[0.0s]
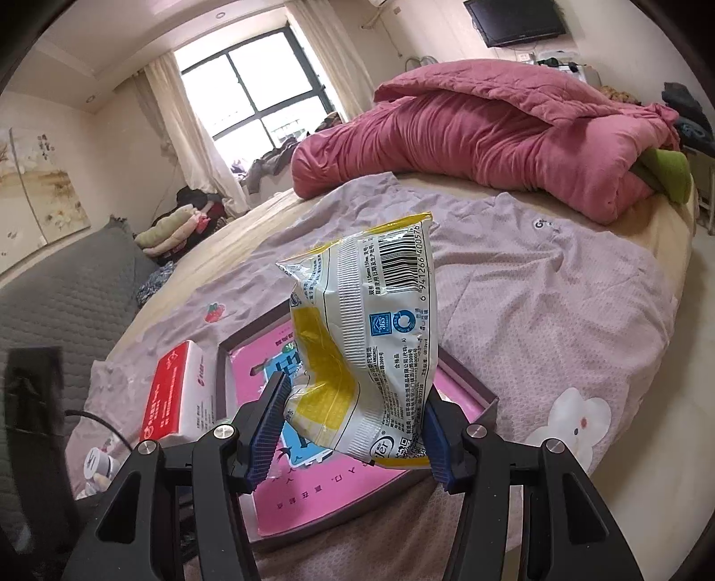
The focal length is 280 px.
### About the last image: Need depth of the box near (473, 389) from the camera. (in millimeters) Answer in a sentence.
The distance from the camera to the box near (473, 389) is 193 mm.

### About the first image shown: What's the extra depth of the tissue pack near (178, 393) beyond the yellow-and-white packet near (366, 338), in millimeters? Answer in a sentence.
The tissue pack near (178, 393) is farther from the camera than the yellow-and-white packet near (366, 338) by 140 mm.

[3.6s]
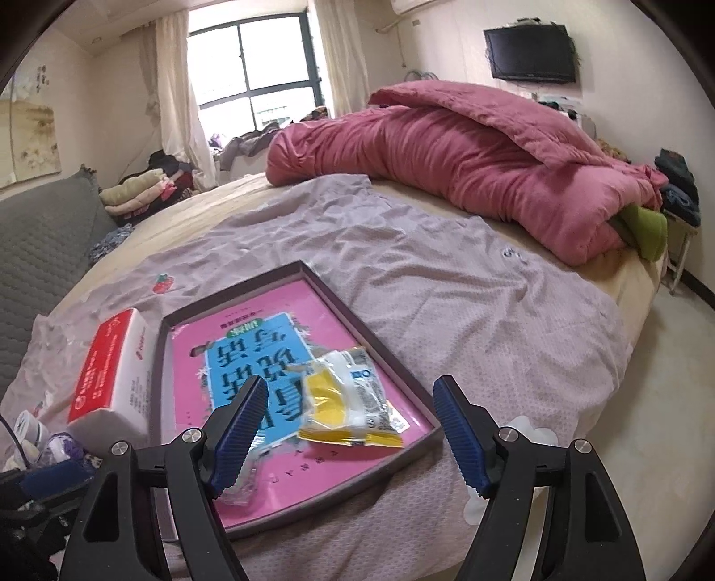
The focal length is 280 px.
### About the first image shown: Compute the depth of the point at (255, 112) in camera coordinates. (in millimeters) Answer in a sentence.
Looking through the camera, the point at (255, 112) is about 2759 mm away.

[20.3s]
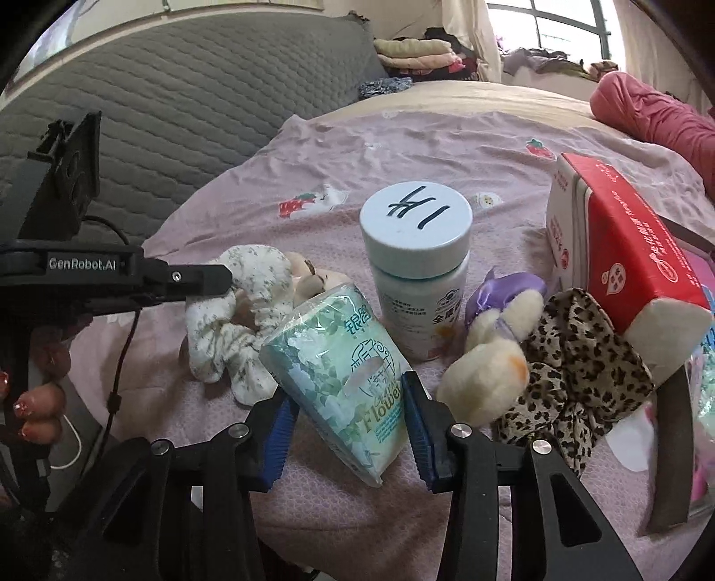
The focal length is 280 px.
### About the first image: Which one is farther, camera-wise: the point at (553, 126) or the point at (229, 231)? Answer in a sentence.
Between the point at (553, 126) and the point at (229, 231), the object deeper in the scene is the point at (229, 231).

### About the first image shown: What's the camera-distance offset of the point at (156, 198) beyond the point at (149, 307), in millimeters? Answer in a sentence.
The range offset of the point at (156, 198) beyond the point at (149, 307) is 1102 mm.

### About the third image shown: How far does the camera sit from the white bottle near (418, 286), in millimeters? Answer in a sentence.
The camera sees the white bottle near (418, 286) at a depth of 113 mm.

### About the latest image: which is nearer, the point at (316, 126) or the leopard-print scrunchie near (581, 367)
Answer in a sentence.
Between the point at (316, 126) and the leopard-print scrunchie near (581, 367), the one more in the foreground is the leopard-print scrunchie near (581, 367).

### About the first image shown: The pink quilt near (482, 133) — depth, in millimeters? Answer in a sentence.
The estimated depth of the pink quilt near (482, 133) from the camera is 423 mm.

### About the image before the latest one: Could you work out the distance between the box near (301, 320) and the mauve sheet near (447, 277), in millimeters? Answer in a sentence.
The direct distance between the box near (301, 320) and the mauve sheet near (447, 277) works out to 186 mm.

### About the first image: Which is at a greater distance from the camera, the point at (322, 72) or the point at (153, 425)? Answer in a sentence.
For the point at (322, 72) versus the point at (153, 425), the deeper object is the point at (322, 72).

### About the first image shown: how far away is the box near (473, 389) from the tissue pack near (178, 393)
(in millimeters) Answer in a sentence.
The distance from the tissue pack near (178, 393) to the box near (473, 389) is 280 mm.

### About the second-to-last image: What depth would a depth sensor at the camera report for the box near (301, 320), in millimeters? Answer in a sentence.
Along the camera's viewing axis, the box near (301, 320) is 321 mm out.

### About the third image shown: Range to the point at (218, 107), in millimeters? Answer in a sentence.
The point at (218, 107) appears at a camera distance of 513 mm.

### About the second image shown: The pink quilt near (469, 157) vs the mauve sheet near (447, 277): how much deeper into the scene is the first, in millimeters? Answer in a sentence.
Along the viewing axis, the pink quilt near (469, 157) lies beyond the mauve sheet near (447, 277) by 129 mm.

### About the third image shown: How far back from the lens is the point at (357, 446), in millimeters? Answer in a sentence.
The picture puts the point at (357, 446) at a depth of 99 mm.

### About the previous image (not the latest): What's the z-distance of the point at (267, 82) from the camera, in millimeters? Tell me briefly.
The point at (267, 82) is at a depth of 2539 mm.

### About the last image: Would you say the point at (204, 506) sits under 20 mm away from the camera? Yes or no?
No

